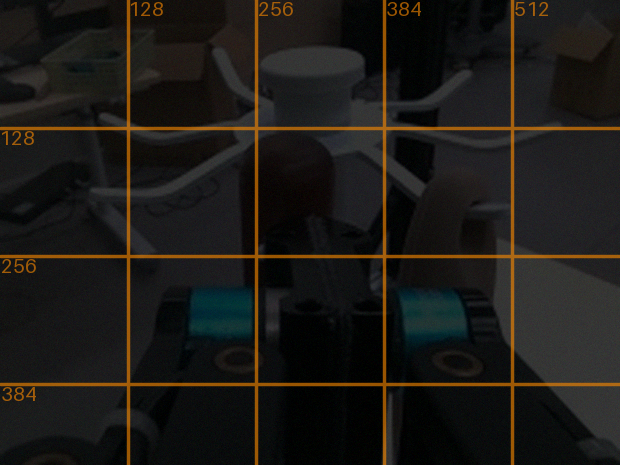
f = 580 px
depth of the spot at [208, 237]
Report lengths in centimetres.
About 200 cm
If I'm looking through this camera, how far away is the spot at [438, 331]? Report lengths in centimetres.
About 9 cm
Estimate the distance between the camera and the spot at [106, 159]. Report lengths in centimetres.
About 250 cm
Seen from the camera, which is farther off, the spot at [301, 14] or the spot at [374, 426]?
The spot at [301, 14]
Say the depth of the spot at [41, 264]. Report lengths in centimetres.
About 187 cm
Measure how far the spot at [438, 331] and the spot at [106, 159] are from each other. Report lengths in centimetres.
About 261 cm
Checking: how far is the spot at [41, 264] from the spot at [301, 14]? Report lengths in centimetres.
About 205 cm
